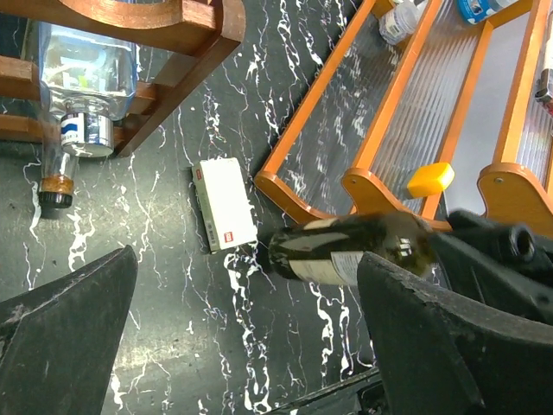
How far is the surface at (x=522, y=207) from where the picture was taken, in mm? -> 350mm
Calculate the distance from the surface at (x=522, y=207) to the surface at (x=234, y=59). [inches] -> 16.1in
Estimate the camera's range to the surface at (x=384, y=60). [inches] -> 29.7in
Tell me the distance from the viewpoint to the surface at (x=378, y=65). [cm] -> 74.3cm
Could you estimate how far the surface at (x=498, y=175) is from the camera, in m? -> 0.331m
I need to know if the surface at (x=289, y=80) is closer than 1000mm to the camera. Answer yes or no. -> yes
